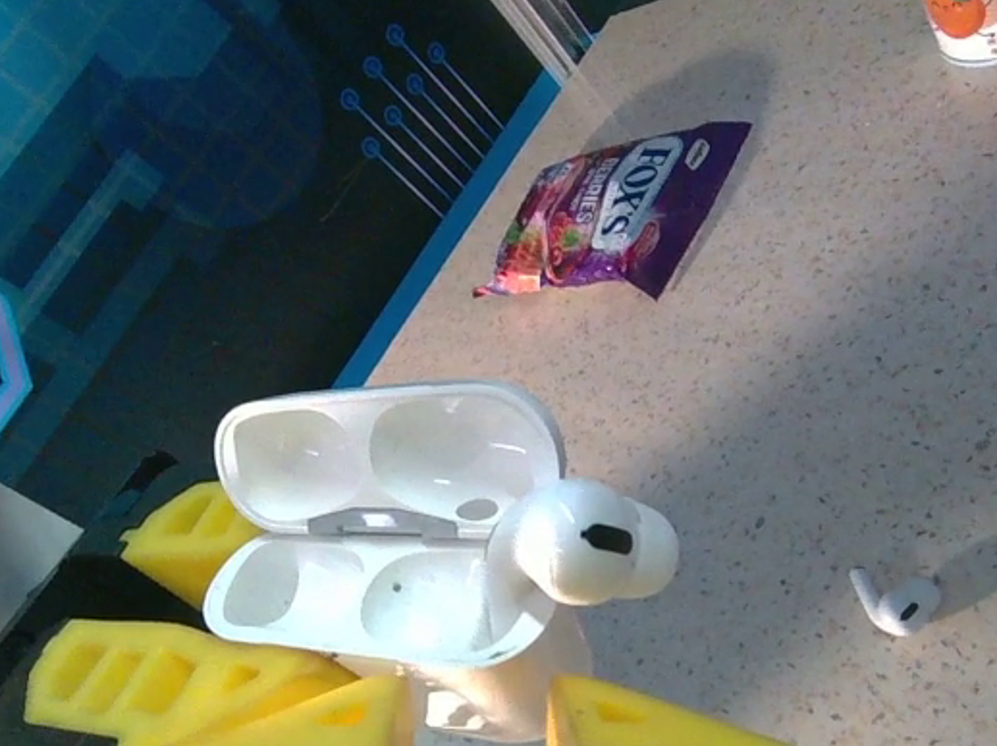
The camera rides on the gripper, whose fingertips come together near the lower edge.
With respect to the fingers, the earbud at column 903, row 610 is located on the right.
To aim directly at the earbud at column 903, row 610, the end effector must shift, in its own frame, down.
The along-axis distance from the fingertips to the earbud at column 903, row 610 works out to 13.0 cm.
